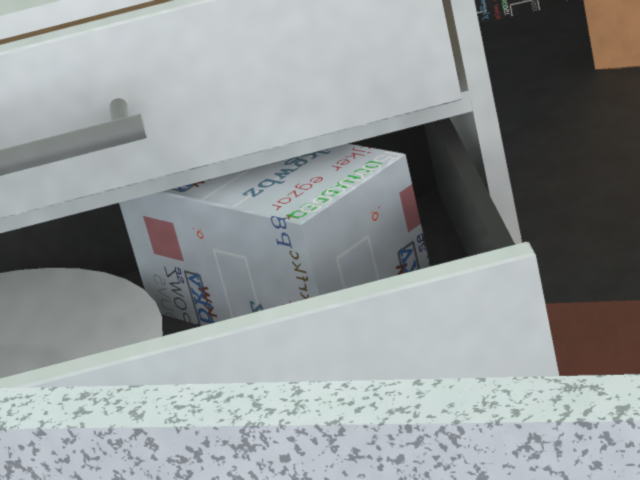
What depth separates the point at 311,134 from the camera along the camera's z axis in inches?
34.04

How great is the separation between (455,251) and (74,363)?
9.44 inches

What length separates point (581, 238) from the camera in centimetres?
302.5

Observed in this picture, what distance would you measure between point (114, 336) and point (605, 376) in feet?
1.520

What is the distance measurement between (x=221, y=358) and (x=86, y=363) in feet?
0.172

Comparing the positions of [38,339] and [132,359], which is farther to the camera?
[38,339]

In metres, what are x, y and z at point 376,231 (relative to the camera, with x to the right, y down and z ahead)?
(0.025, -0.004, 0.861)

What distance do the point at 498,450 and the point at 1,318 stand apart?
20.62 inches

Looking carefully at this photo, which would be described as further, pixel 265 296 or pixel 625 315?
pixel 625 315

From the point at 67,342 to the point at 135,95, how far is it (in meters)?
0.140

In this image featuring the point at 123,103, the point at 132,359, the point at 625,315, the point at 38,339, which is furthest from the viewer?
the point at 625,315

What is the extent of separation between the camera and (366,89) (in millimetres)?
859

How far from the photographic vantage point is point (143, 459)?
1.644 ft

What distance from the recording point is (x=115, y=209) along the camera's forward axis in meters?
0.972

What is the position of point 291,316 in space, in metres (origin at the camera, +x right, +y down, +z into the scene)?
(-0.011, 0.030, 0.751)

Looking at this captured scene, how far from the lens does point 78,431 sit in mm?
503

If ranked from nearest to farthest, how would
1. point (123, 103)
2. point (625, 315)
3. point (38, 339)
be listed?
point (123, 103) < point (38, 339) < point (625, 315)

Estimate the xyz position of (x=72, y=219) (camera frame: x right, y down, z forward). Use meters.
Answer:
(-0.124, -0.010, 0.971)

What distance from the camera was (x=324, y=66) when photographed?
85.2 centimetres

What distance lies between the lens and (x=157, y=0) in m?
1.068

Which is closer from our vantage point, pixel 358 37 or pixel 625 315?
pixel 358 37

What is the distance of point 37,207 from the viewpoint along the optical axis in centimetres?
86.2

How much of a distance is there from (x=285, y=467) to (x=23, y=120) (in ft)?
1.286
